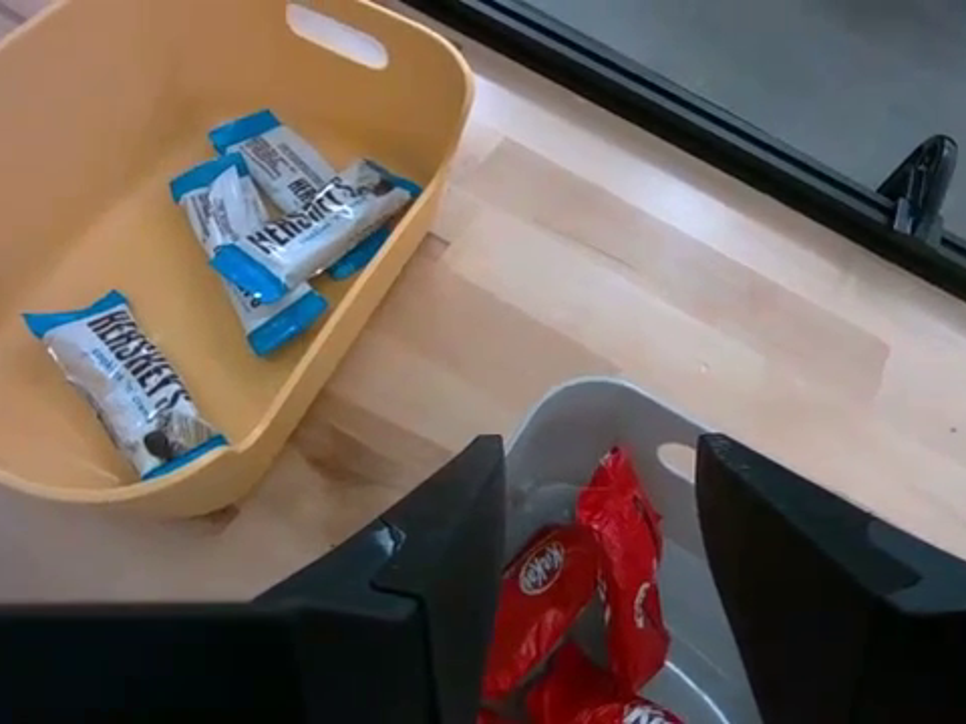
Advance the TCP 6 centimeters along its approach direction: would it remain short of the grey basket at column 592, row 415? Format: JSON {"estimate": true}
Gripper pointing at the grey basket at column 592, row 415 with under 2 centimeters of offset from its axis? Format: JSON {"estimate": false}
